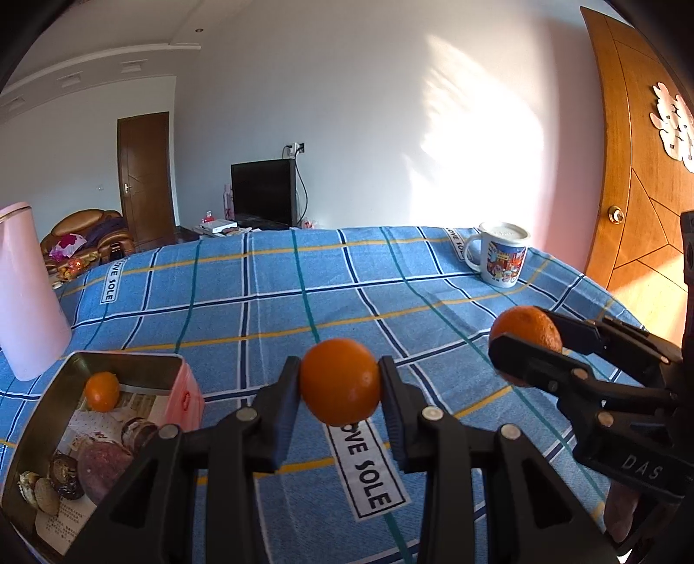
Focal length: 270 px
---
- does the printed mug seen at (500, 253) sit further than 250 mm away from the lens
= yes
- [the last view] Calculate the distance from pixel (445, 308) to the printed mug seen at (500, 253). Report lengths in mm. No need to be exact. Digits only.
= 155
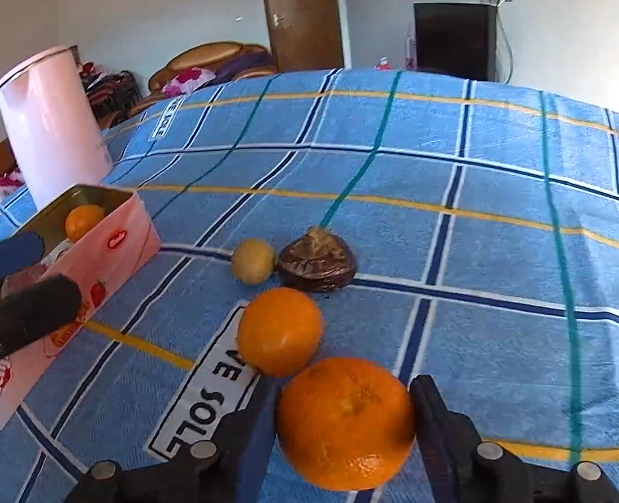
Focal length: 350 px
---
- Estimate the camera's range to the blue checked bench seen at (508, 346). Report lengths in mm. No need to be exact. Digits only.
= 135
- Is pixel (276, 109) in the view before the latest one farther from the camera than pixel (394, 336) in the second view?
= yes
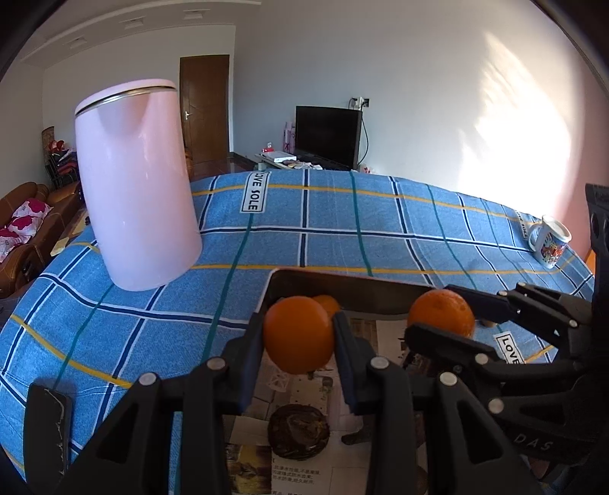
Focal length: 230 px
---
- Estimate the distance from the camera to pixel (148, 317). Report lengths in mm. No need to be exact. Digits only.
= 190
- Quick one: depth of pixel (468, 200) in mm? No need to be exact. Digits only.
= 372
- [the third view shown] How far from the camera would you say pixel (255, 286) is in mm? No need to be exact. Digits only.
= 235
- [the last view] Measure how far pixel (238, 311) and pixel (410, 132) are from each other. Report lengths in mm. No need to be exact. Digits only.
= 1503
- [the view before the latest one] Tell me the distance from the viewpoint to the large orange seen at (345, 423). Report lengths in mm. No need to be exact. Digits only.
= 89
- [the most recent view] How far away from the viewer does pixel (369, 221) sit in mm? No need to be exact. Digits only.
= 335
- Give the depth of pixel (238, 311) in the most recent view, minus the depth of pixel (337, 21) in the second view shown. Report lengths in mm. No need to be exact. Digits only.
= -3441
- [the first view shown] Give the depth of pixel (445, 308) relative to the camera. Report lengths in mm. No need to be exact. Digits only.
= 331
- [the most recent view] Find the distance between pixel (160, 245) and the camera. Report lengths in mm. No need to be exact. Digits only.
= 213
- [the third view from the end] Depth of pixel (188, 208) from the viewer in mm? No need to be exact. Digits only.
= 3243
